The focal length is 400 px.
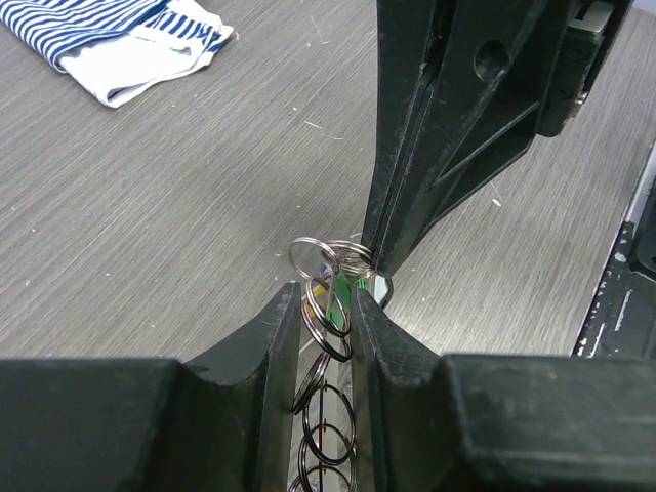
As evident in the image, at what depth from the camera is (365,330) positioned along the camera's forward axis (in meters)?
0.10

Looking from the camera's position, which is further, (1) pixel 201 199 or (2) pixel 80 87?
(2) pixel 80 87

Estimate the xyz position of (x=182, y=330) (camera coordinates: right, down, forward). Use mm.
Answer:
(-98, 56, 272)

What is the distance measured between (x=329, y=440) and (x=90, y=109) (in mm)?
335

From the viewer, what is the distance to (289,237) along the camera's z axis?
307 mm

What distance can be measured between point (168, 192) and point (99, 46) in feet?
0.57

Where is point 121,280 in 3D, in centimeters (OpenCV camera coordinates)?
(-14.7, 2.3, 28.4)

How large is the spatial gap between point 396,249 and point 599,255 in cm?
26.1

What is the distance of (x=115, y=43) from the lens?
374 mm

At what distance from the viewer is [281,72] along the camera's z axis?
1.255ft

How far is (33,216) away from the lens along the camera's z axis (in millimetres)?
301

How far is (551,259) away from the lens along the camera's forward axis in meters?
0.31

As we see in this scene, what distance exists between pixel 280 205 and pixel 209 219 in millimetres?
56

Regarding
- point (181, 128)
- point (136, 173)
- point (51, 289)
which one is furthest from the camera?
point (181, 128)

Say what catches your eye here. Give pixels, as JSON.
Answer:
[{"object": "keyring", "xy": [330, 326]}]

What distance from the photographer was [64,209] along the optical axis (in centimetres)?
30.5

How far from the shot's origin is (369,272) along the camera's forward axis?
0.492 ft

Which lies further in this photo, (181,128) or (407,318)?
(181,128)
